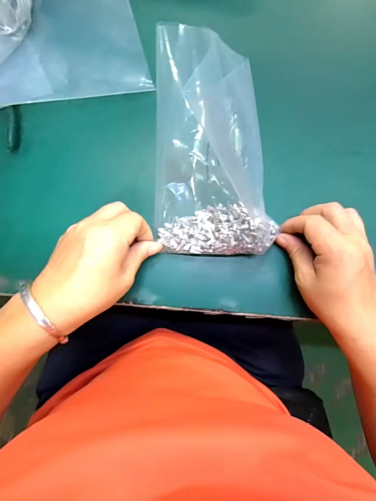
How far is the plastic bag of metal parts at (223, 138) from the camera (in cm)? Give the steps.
Edge pixels: (210, 28), (210, 254)
True span ≈ 20.3 cm
Span in the image = 254 − 28 = 226 px
Focal length ≈ 270 px
Depth = focal length × true span / span in the image = 270 × 20.3 / 226 = 24.3 cm
